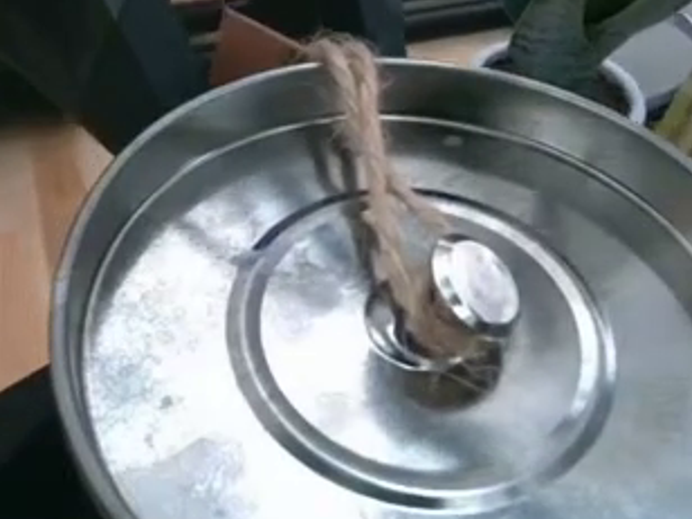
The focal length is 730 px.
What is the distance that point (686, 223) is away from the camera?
8.4cm

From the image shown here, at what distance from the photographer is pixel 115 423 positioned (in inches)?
2.78

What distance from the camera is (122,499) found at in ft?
0.210

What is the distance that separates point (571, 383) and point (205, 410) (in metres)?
0.036

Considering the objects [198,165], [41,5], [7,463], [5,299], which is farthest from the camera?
[5,299]

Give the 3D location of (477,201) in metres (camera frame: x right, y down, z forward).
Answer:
(0.016, -0.007, 0.091)

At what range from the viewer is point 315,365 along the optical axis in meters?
0.072

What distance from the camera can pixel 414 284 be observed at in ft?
0.251

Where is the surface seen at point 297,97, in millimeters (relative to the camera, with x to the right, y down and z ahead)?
(-6, -22, 96)

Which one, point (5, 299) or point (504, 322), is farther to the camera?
point (5, 299)

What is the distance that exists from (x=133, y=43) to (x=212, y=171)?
0.045 metres

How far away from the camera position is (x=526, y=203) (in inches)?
3.61

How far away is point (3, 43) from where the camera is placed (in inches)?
5.64

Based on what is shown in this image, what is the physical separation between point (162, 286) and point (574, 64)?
0.991ft

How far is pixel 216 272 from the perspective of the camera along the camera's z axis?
8.0 centimetres

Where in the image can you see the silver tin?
[439, 362]

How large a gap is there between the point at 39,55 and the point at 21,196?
308 millimetres

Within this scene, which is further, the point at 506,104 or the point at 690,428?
the point at 506,104
